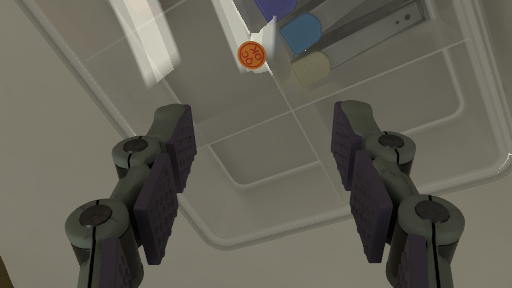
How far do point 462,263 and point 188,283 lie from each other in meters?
0.278

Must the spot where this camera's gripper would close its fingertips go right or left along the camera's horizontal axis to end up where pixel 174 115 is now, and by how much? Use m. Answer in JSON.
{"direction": "left", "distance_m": 0.032}

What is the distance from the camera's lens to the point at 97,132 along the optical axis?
0.341 meters

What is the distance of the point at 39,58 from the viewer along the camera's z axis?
312 mm

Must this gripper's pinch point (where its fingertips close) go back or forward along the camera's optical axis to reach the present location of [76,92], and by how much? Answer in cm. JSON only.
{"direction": "forward", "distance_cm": 18.3}

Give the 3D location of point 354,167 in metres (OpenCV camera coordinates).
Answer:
(0.031, 0.007, 0.121)

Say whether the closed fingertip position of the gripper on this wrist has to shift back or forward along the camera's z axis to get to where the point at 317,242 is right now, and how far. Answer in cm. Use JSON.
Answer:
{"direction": "forward", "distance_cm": 22.0}

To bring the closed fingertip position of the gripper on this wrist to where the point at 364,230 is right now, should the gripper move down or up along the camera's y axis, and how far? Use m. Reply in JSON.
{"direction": "down", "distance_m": 0.023}

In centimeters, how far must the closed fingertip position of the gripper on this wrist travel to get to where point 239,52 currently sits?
8.9

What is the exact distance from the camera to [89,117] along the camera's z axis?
33.4 cm

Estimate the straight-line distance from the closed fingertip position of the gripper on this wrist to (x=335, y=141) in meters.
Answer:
0.030

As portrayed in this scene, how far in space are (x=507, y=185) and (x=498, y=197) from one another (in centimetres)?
1.2

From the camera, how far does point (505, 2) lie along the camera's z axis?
227 millimetres

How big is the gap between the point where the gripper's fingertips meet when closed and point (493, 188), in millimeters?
238

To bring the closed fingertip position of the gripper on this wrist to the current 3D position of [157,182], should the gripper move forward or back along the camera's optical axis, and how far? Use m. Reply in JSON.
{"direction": "back", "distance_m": 0.032}

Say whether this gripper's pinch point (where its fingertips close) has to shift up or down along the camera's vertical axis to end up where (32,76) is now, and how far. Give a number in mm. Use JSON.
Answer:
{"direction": "up", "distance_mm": 59}

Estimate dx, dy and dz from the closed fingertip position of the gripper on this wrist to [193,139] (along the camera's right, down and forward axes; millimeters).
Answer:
(-27, -4, 14)

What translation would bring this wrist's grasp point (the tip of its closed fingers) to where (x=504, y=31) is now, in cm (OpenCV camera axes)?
(14.9, -7.1, 9.6)

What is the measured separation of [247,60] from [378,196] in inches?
5.22

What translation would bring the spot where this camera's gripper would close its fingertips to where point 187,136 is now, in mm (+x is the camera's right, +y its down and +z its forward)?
(-28, -5, 5)
